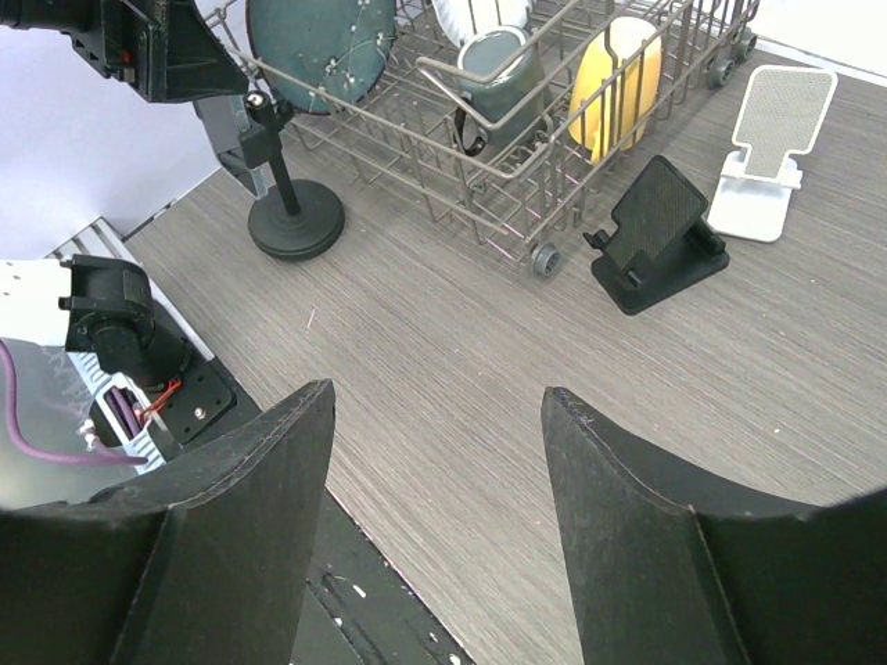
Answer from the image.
- From the fingertips, how far forward (along the gripper axis) is the stand near (663, 250), in cm?
- 25.5 centimeters
- Please say if the stand near (663, 250) is on the left or right of the tool.
- Right
